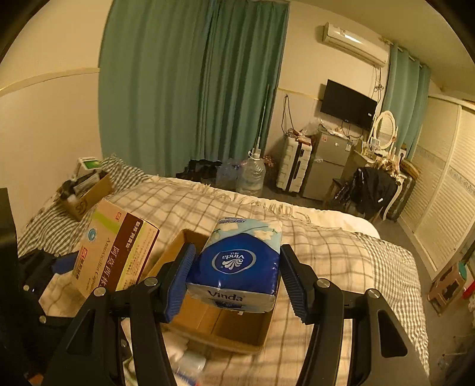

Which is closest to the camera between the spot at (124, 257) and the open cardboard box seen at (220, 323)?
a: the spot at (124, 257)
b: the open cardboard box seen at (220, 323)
a
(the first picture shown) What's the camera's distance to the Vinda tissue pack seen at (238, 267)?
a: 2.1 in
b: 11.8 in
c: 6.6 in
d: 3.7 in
d
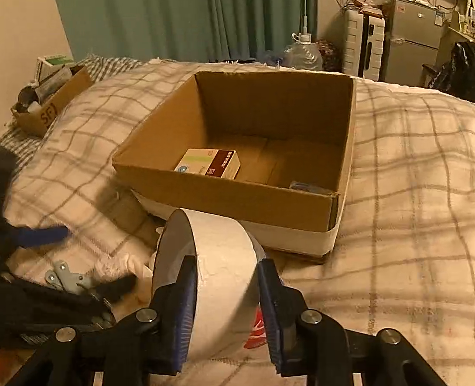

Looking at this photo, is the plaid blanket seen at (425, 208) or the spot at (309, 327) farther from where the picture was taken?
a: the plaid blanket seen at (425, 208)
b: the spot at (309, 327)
a
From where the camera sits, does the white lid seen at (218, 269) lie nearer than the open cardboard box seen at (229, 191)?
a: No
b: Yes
b
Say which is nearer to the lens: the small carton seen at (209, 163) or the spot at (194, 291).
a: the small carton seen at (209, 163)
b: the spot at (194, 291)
b
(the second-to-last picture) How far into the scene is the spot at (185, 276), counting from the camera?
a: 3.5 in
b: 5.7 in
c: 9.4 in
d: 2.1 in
a
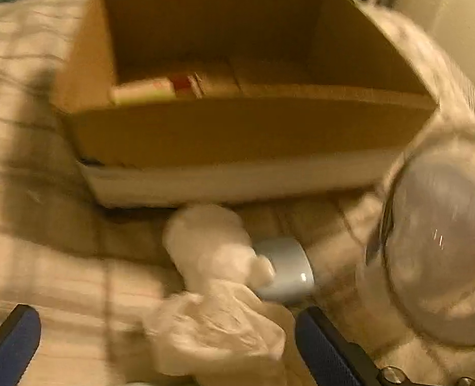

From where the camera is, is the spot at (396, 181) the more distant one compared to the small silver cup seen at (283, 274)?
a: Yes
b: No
b
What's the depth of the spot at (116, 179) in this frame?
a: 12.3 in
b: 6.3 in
b
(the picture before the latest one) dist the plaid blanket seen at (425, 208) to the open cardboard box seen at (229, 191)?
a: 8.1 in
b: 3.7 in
a
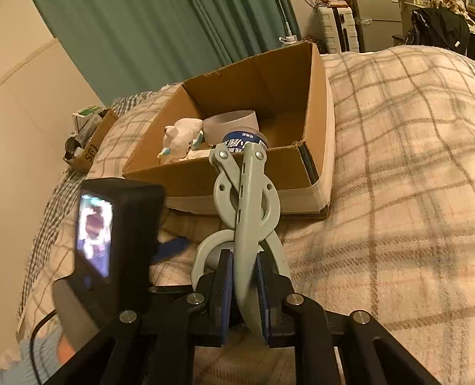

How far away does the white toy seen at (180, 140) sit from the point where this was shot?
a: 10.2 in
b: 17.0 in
a
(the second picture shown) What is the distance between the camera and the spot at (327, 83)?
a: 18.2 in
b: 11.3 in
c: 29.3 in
b
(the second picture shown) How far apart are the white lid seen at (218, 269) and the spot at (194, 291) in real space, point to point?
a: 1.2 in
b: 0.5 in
b
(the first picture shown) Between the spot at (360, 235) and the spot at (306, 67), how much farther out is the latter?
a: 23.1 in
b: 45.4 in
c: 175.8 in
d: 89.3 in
b
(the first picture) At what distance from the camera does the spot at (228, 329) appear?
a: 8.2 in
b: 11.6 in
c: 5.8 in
b
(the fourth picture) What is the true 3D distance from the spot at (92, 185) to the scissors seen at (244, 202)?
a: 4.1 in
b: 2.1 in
a
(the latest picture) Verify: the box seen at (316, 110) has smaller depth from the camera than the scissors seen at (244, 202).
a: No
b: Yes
a
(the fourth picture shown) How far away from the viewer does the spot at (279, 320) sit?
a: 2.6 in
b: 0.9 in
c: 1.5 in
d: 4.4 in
a
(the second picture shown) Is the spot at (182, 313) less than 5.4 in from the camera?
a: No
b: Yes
b
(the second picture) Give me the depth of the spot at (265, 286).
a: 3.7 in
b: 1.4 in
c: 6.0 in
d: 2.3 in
a
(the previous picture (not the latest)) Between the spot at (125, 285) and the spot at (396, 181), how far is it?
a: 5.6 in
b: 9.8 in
a
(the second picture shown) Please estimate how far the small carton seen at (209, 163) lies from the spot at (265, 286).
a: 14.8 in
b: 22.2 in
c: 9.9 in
c
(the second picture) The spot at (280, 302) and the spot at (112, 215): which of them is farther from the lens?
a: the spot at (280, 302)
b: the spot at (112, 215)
b
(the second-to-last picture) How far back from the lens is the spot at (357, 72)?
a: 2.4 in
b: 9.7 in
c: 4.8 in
b
